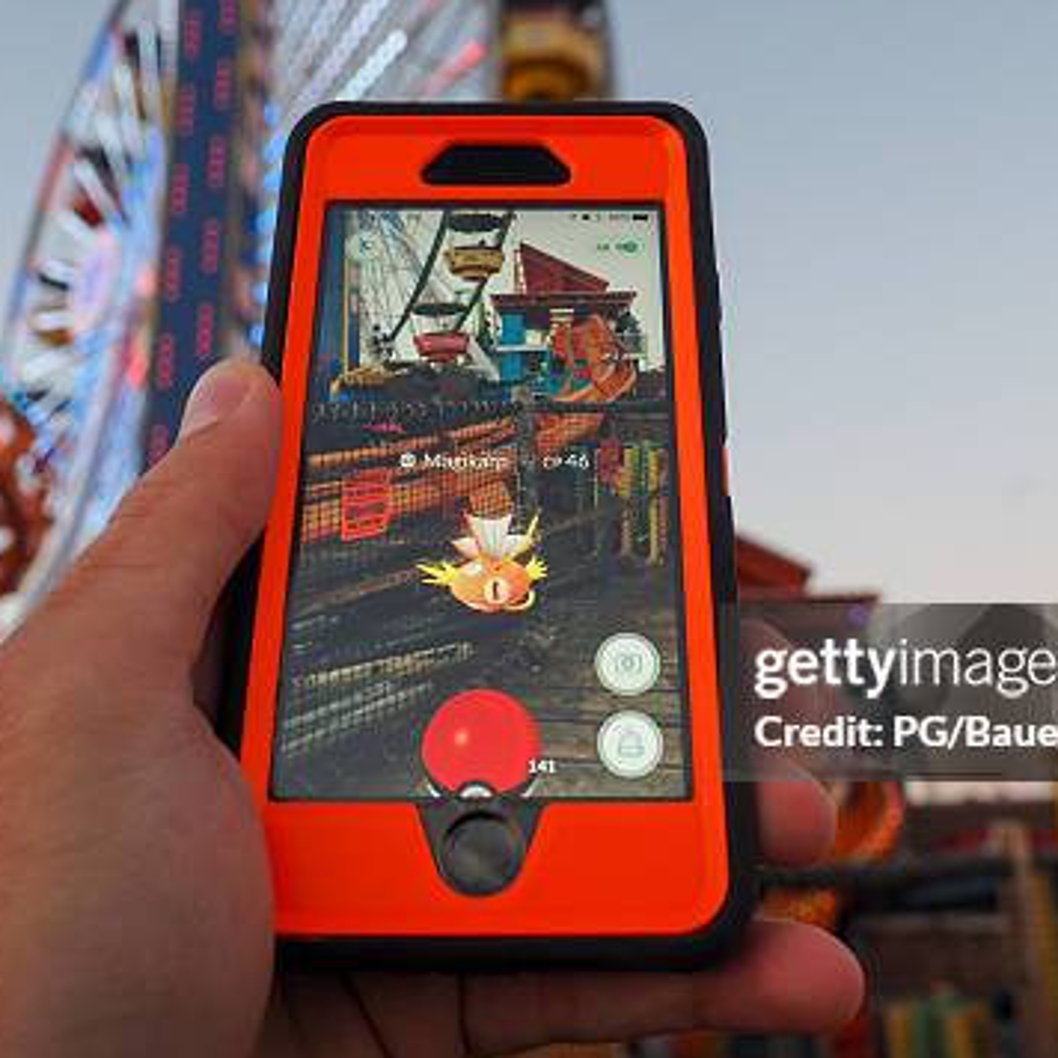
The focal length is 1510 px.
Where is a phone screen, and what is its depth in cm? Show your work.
Position in the image: (485, 515)
Endpoints: (474, 794), (497, 212)
Apparent span = sqrt((497 - 474)^2 + (794 - 212)^2) = 582 px
Actual span ≈ 9.5 cm
Depth = focal length * actual span / apparent span = 1510 * 9.5 / 582 = 24.6 cm
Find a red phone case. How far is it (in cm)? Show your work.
Position in the image: (569, 839)
Endpoints: (503, 108), (515, 964)
Apparent span = sqrt((515 - 503)^2 + (964 - 108)^2) = 856 px
Actual span ≈ 12.7 cm
Depth = focal length * actual span / apparent span = 1510 * 12.7 / 856 = 22.4 cm
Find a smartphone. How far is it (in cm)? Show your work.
Position in the image: (494, 545)
Endpoints: (488, 111), (500, 961)
Apparent span = sqrt((500 - 488)^2 + (961 - 111)^2) = 850 px
Actual span ≈ 13.7 cm
Depth = focal length * actual span / apparent span = 1510 * 13.7 / 850 = 24.3 cm
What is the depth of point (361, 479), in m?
0.25
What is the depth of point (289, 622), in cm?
23.7
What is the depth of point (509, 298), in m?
0.26
